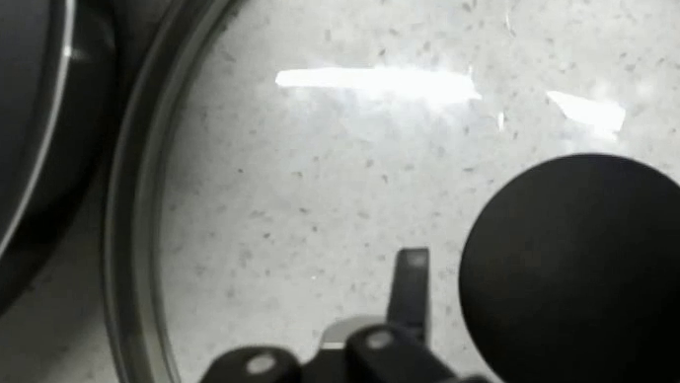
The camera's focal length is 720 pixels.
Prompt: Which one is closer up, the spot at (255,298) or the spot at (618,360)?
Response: spot at (618,360)

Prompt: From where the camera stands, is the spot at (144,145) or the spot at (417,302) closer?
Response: spot at (417,302)

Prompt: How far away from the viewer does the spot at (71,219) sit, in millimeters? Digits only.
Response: 236

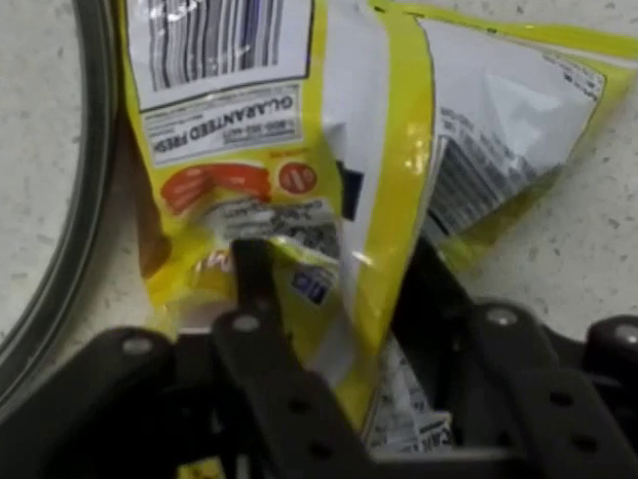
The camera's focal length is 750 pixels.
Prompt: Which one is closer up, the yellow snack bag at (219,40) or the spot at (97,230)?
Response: yellow snack bag at (219,40)

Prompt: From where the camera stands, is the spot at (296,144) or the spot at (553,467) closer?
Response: spot at (553,467)

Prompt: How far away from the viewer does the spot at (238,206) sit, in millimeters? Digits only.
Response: 162

